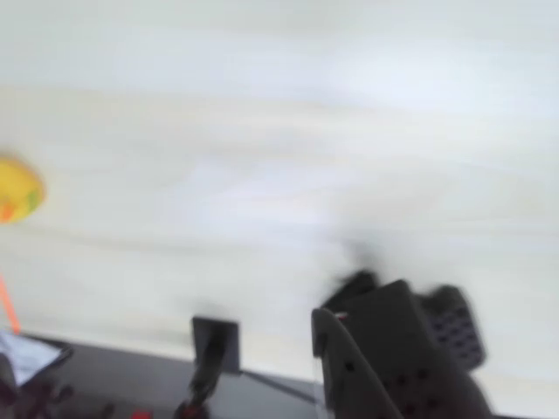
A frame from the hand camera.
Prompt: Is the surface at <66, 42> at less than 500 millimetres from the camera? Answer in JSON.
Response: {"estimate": true}

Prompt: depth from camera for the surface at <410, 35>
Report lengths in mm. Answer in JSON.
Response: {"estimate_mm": 209}

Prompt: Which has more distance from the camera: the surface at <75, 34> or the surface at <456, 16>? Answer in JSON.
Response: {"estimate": "surface at <75, 34>"}

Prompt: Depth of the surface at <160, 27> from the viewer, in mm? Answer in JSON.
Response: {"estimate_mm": 234}

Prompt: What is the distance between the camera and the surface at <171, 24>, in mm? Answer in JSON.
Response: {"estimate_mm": 231}

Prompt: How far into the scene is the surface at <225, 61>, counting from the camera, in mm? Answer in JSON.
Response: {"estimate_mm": 233}

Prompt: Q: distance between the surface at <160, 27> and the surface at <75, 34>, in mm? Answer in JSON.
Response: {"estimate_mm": 74}

